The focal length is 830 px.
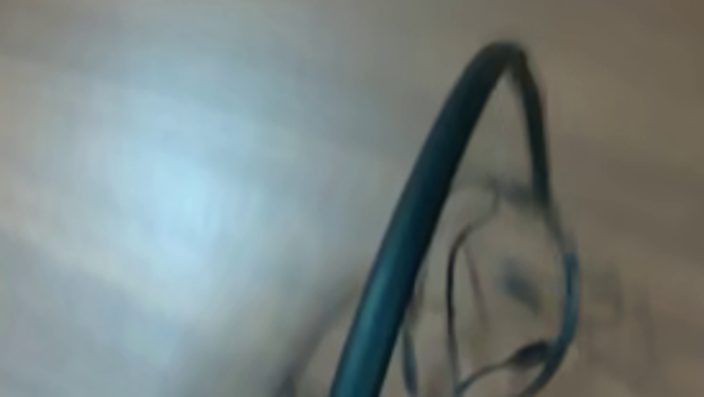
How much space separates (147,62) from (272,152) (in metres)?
0.125

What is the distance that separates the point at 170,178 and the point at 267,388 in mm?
156

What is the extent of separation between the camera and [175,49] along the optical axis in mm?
588

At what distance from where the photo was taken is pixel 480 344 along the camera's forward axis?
480mm

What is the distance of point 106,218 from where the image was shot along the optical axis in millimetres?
562

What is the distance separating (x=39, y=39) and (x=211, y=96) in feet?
0.522

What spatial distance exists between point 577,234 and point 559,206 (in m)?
0.020

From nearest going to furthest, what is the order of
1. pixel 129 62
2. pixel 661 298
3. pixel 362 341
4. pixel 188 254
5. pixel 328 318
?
pixel 362 341, pixel 661 298, pixel 328 318, pixel 188 254, pixel 129 62

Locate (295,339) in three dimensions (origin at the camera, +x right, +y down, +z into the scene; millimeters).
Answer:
(-34, 84, 507)

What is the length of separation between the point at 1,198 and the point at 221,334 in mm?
202

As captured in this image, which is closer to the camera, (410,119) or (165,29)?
(410,119)

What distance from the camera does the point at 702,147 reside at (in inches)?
18.97

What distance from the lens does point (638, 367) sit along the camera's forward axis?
45.7cm

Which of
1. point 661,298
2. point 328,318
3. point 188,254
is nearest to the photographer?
point 661,298

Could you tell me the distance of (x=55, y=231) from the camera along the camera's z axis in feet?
1.865

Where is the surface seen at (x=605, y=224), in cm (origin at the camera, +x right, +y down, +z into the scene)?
(14.5, 1.4, 48.3)

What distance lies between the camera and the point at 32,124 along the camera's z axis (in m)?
0.600

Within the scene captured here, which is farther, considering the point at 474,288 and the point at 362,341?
the point at 474,288

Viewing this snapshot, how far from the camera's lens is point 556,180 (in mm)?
496

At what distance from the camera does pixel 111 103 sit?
58.8cm

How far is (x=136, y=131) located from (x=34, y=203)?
3.49 inches

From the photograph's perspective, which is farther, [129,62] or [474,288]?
[129,62]

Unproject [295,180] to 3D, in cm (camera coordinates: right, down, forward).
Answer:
(-3.7, -1.2, 53.7)
